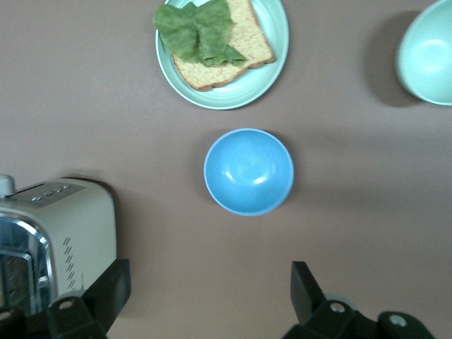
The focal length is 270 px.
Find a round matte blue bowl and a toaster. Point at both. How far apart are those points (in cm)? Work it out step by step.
Round matte blue bowl: at (248, 171), depth: about 45.8 cm
Toaster: at (49, 241), depth: about 34.0 cm
Difference across the image: about 27.3 cm
Depth difference = 45.8 - 34.0 = 11.8 cm
Straight-line distance = sqrt(difference across the image^2 + depth difference^2) = sqrt(27.3^2 + 11.8^2) = 29.7 cm
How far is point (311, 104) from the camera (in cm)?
43.6
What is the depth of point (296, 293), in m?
0.14
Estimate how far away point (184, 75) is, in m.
0.42
